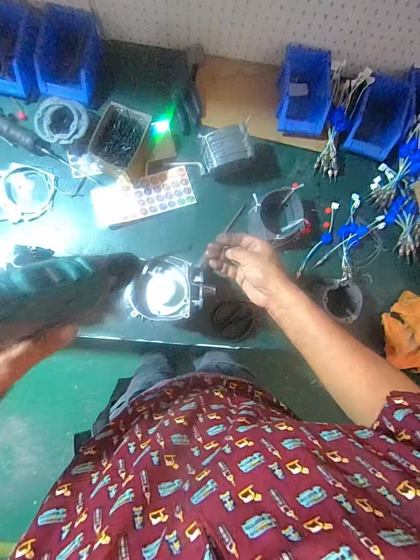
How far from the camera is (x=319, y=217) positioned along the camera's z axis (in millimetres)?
735

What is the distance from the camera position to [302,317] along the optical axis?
38.3 centimetres

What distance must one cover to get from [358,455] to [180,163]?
0.69 metres

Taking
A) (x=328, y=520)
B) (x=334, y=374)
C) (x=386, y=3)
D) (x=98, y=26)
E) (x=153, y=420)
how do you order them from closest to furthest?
(x=328, y=520) < (x=153, y=420) < (x=334, y=374) < (x=386, y=3) < (x=98, y=26)

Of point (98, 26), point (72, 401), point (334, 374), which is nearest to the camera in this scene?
point (334, 374)

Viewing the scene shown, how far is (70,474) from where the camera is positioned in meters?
0.27

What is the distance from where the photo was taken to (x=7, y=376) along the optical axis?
0.22m

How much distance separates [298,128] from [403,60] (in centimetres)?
30.0

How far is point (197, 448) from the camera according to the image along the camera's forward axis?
268 millimetres

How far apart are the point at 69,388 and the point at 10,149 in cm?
116.6

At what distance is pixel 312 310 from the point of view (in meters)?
0.38

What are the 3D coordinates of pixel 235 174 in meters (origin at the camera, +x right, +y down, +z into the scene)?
(0.066, -0.274, 0.712)

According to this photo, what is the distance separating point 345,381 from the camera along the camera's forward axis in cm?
35.6

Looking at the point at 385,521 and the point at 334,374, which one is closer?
the point at 385,521

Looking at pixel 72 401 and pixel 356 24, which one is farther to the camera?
pixel 72 401

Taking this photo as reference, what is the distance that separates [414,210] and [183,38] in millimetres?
729

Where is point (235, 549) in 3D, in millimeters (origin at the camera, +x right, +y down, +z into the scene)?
(14, 153, 155)

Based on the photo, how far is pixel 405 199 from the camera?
0.72 metres

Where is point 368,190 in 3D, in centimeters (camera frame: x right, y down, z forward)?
(43.1, -24.3, 74.5)

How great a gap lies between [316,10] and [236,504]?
2.796ft

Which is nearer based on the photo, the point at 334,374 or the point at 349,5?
the point at 334,374

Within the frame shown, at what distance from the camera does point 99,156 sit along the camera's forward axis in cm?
62.7

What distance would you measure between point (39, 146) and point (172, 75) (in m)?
0.37
